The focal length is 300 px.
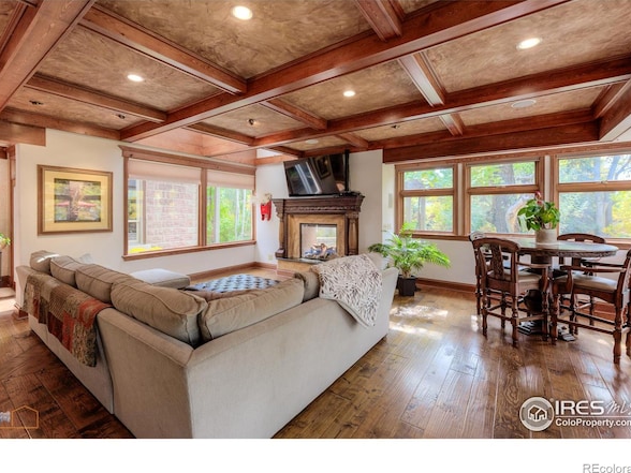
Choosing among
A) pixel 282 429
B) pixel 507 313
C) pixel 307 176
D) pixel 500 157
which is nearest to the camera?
pixel 282 429

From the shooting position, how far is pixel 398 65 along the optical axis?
2.49 metres

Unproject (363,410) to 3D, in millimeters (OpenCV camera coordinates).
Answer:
(299, 1100, 1912)

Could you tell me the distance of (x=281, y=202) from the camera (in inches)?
236

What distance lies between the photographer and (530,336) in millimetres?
3099

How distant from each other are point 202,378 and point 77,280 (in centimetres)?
156

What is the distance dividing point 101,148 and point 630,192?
23.1 feet

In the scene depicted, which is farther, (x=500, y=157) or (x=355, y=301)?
(x=500, y=157)

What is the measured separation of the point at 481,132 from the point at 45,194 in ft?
18.9

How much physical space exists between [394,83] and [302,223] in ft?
11.2

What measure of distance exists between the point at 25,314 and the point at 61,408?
93.4 inches

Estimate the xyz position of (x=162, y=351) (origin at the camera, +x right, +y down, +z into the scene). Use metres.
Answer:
(-0.64, 0.48, 1.23)

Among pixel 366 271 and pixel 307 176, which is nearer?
pixel 366 271

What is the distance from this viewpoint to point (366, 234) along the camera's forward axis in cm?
520

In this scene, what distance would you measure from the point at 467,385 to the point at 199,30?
308cm

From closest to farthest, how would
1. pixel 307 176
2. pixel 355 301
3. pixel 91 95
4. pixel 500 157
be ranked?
pixel 355 301 → pixel 91 95 → pixel 500 157 → pixel 307 176

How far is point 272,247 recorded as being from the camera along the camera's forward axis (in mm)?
6547

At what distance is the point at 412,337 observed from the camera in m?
3.06

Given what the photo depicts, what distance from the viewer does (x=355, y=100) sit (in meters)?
3.24

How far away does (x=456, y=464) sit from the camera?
140cm

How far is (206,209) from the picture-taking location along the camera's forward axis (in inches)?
225

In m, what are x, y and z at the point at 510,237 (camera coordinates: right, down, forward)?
(2.86, 0.02, 4.50)

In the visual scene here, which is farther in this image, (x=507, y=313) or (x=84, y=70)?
(x=507, y=313)
